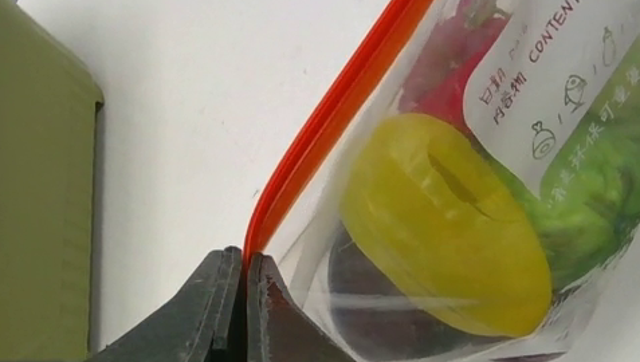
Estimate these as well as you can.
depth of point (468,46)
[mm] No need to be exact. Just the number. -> 196
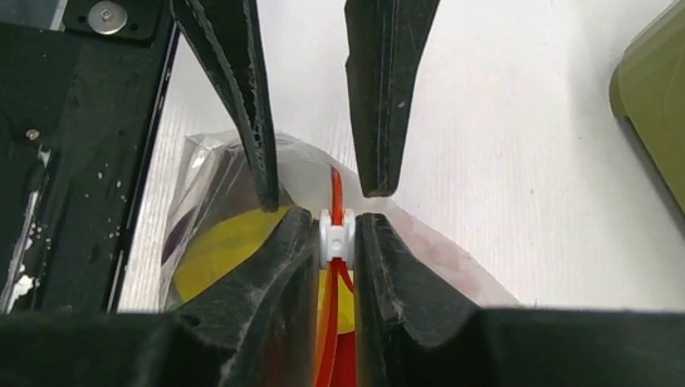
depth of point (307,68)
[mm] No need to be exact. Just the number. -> 442
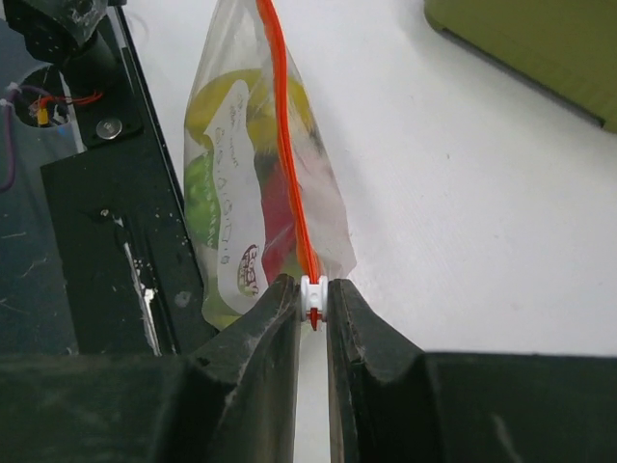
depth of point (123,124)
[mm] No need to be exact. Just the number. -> 499
